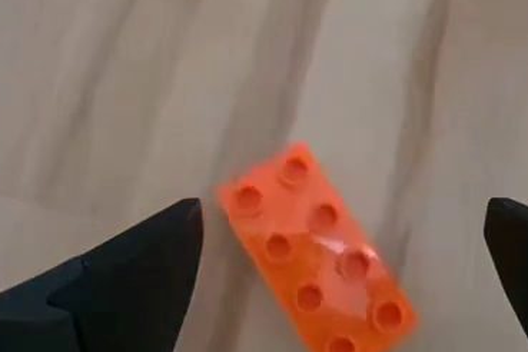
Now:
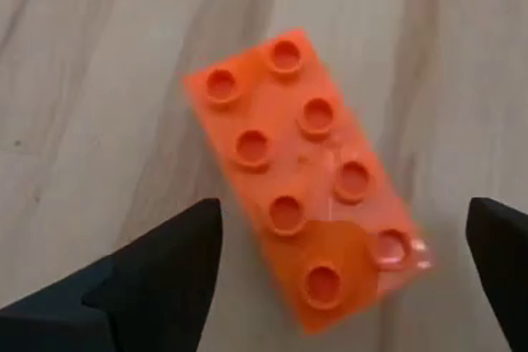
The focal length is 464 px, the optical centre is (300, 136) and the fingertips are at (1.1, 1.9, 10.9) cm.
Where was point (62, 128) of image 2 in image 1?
[125, 198]
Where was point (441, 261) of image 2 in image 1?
[427, 321]
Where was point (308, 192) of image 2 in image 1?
[320, 279]
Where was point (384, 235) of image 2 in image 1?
[382, 307]
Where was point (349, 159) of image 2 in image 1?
[351, 252]
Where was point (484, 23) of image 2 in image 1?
[468, 124]
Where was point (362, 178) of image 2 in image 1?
[362, 264]
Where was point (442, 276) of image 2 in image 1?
[428, 334]
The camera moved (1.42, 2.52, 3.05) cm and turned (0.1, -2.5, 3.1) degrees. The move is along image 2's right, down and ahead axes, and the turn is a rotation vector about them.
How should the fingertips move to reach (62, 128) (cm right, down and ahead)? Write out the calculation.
Same point in image 1: (125, 198)
Lens distortion: small
Without the rotation = (125, 198) rotated by (-0.1, 2.5, -3.1) degrees = (151, 207)
Parallax in x = 151 - 62 = 89 px
Pixels from centre = 151 - 300 = -149 px
Depth = (focal length · move right - pixels from centre · move ahead) / parallax = (464 · 1.42 - (-149) · 3.05) / 89 = (658.88 - (-454.45)) / 89 = 1113.33 / 89 = 12.5 cm
Right of the camera = (x - centre x) · depth / focal length = (62 - 300) · 12.5 / 464 = -6.4 cm
Down from the camera = (y - centre y) · depth / focal length = (128 - 136) · 12.5 / 464 = -0.2 cm
From the fingertips = (right, down, depth) - fingertips = (-6.4, -0.2, 12.5) - (1.1, 1.9, 10.9) = (-7.5, -2.1, 1.6) cm
Would the fingertips close on that exact spot? no
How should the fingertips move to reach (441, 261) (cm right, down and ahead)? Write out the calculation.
Same point in image 1: (427, 321)
Lens distortion: small
Without the rotation = (427, 321) rotated by (-0.1, 2.5, -3.1) degrees = (459, 317)
Parallax in y = 317 - 261 = 56 px
Pixels from centre = 317 - 136 = 181 px
Depth = (focal length · move down - pixels from centre · move ahead) / parallax = (464 · 2.52 - 181 · 3.05) / 56 = (1169.28 - 552.05) / 56 = 617.23 / 56 = 11.0 cm
Right of the camera = (x - centre x) · depth / focal length = (441 - 300) · 11.0 / 464 = 3.3 cm
Down from the camera = (y - centre y) · depth / focal length = (261 - 136) · 11.0 / 464 = 3.0 cm
From the fingertips = (right, down, depth) - fingertips = (3.3, 3.0, 11.0) - (1.1, 1.9, 10.9) = (2.2, 1.1, 0.1) cm
Would the fingertips close on that exact spot? maybe
